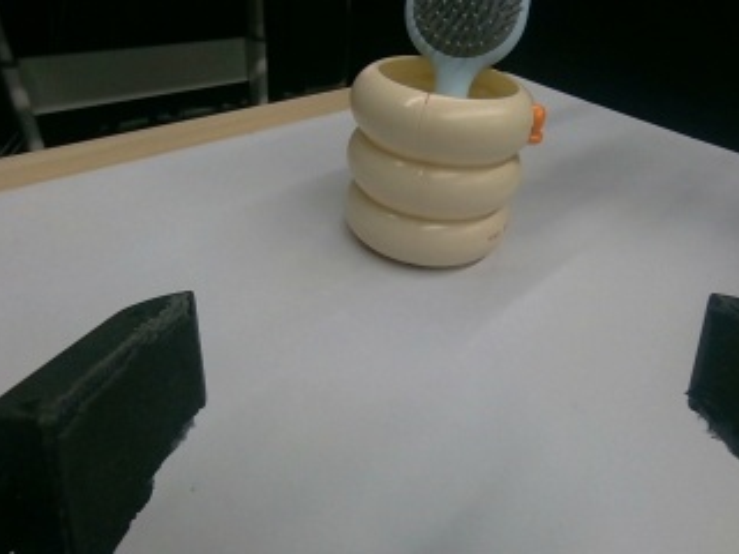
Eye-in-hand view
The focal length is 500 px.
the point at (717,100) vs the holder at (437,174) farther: the point at (717,100)
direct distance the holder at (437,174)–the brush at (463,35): 8.1 centimeters
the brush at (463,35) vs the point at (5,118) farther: the point at (5,118)
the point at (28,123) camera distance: 142.8 centimeters
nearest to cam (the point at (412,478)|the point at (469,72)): the point at (412,478)
